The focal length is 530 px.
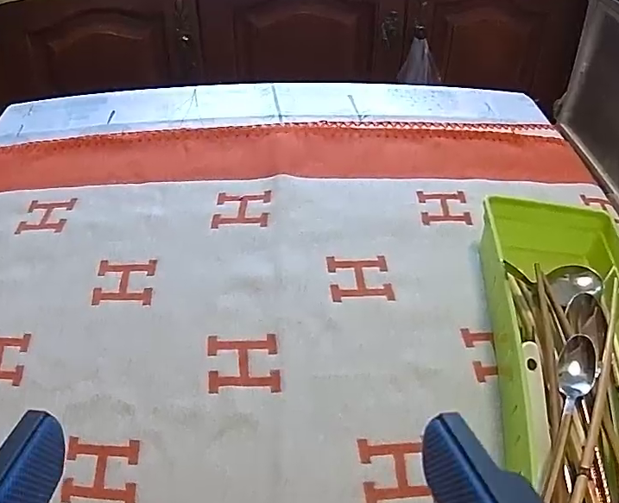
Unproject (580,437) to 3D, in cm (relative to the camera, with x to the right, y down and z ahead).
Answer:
(16.9, 11.1, 28.0)

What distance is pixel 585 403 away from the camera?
0.294m

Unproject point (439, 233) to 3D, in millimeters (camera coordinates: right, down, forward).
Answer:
(109, -15, 432)

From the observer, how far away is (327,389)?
1.068 feet

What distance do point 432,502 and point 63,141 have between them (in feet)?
1.584

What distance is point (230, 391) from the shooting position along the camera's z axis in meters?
0.320

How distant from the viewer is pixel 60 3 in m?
0.761

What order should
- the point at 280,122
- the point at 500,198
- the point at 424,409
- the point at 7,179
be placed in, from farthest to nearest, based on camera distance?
the point at 280,122
the point at 7,179
the point at 500,198
the point at 424,409

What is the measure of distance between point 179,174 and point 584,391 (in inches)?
14.92

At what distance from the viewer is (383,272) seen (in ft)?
1.307

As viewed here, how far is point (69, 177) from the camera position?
0.468 m

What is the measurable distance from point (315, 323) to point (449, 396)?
104mm

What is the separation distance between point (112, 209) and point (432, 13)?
2.374 feet

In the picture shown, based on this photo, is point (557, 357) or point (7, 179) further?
point (7, 179)

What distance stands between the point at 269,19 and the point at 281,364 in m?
0.709

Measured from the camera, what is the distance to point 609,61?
83.5 cm

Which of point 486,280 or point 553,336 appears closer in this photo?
point 553,336

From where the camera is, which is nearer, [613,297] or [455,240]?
[613,297]

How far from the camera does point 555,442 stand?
279 millimetres

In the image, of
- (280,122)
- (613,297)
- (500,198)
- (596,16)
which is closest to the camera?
(613,297)

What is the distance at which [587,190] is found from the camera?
0.491m

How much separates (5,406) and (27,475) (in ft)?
0.857

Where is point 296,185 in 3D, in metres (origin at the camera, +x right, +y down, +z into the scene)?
(-0.011, -0.058, 0.466)
